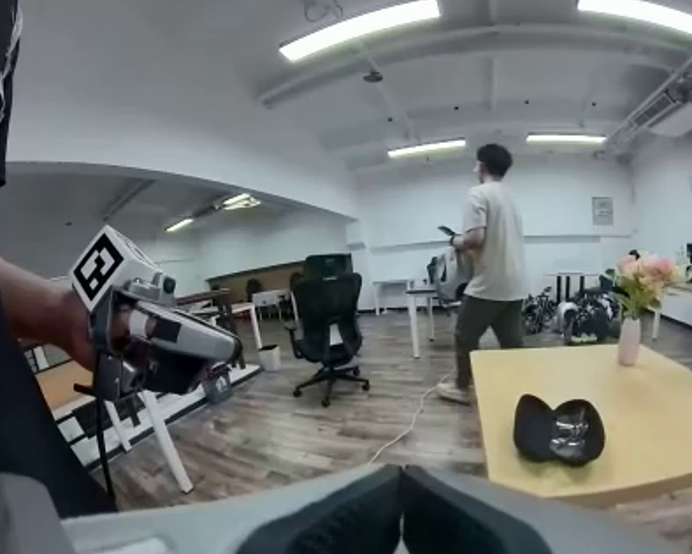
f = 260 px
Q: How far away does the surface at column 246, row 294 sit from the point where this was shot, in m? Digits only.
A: 7.053
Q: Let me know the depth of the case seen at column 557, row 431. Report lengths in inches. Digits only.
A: 10.9
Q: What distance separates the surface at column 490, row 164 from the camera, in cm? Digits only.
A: 145.0
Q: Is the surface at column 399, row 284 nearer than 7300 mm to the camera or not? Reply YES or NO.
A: YES
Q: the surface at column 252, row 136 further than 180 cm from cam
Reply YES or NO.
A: YES
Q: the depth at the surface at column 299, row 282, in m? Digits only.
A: 1.921
